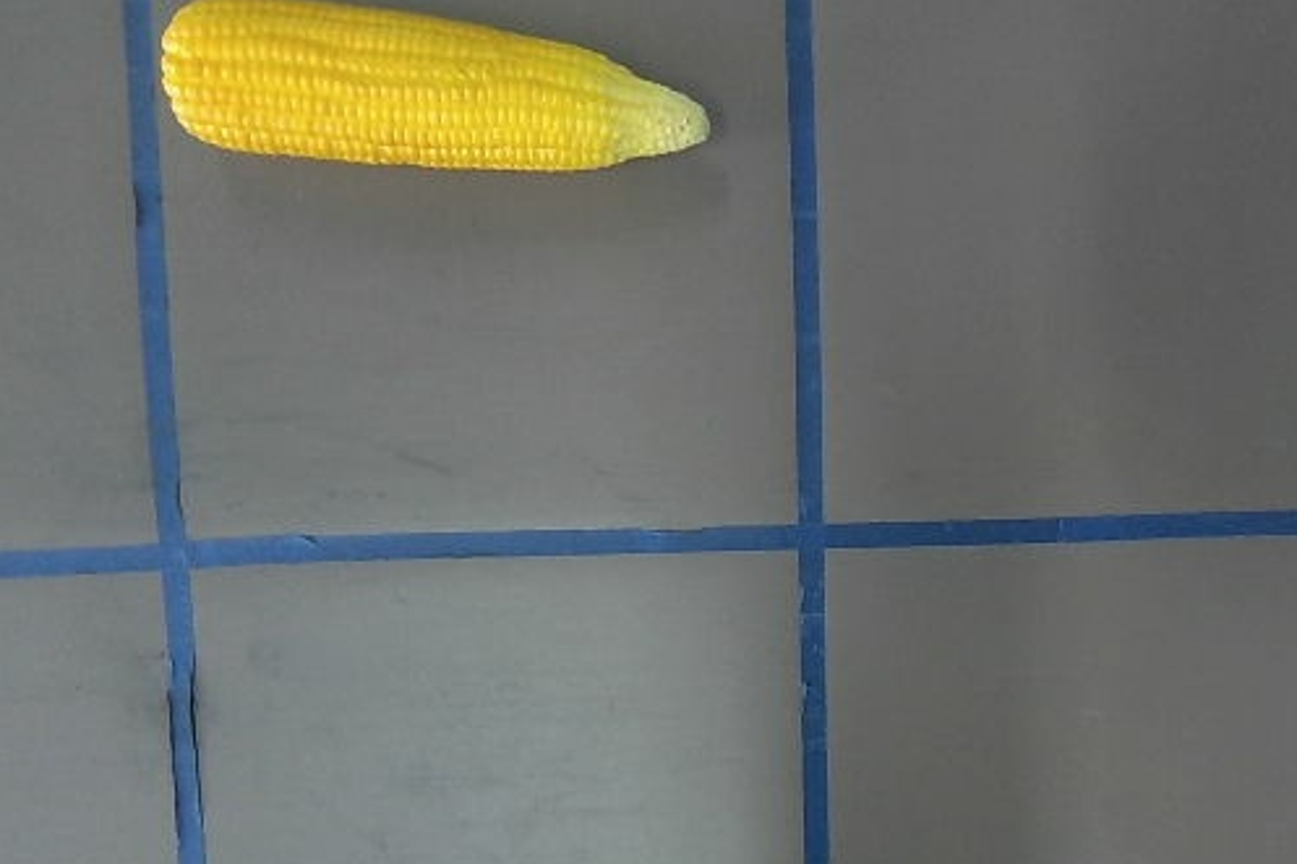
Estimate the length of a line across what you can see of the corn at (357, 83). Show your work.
True span ≈ 18.2 cm
Endpoints: (159, 65), (708, 116)
Apparent span = sqrt((708 - 159)^2 + (116 - 65)^2) = 551 px
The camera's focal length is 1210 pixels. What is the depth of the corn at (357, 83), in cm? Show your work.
Distance = focal length * true span / apparent span = 1210 * 18.2 / 551 = 40.0 cm
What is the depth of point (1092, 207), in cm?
46.1
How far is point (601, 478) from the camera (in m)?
0.460
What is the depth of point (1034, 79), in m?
0.455
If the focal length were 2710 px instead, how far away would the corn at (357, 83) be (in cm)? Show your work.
Distance = focal length * true span / apparent span = 2710 * 18.2 / 551 = 89.5 cm
